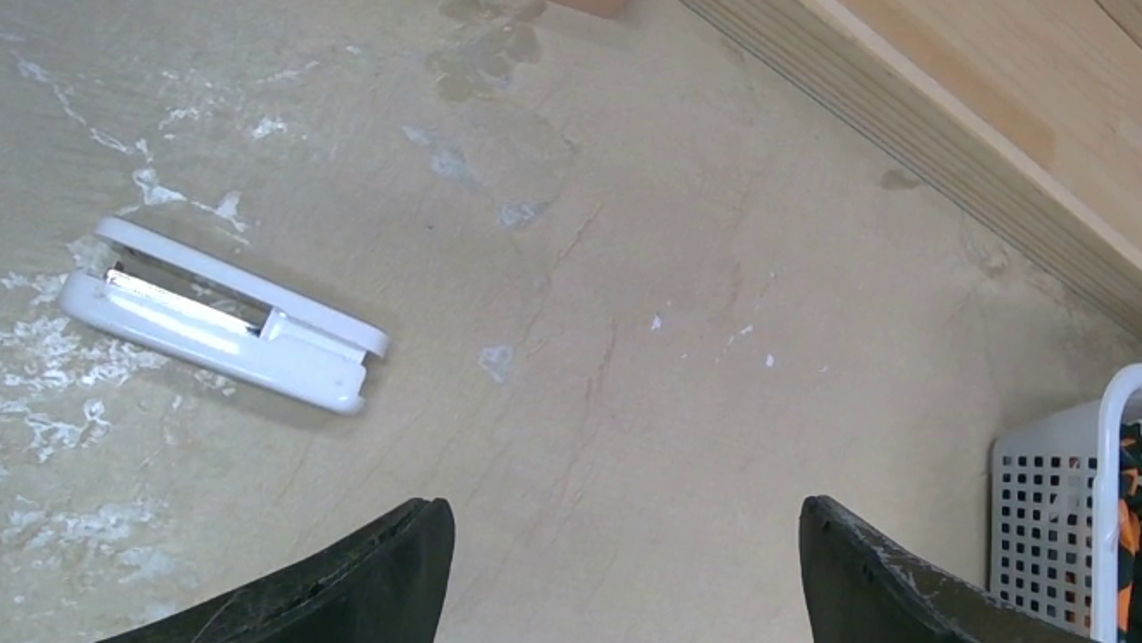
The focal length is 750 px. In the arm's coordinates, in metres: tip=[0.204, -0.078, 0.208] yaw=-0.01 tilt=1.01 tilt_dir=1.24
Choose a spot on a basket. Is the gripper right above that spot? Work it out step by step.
Basket: pixel (1042, 486)
Where the gripper would land: (435, 484)
Offset right in the picture ~ 0.329 m
Offset up in the picture ~ -0.002 m
Picture right, in the arm's axes = (cos(yaw), sin(yaw)) = (cos(-0.01), sin(-0.01)) = (1.000, -0.010)
Picture up, in the arm's axes = (-sin(yaw), cos(yaw)) = (0.010, 1.000)
Move = offset right * picture right + offset up * picture up = 0.329 * (1.000, -0.010) + (-0.002) * (0.010, 1.000) = (0.329, -0.005) m
Target = tip + move = (0.204, -0.078) + (0.329, -0.005) = (0.533, -0.083) m
Length of the move = sqrt(0.329**2 + (-0.005)**2) = 0.329 m
Lined up (within 0.02 m)? 0.329 >= 0.02, so no
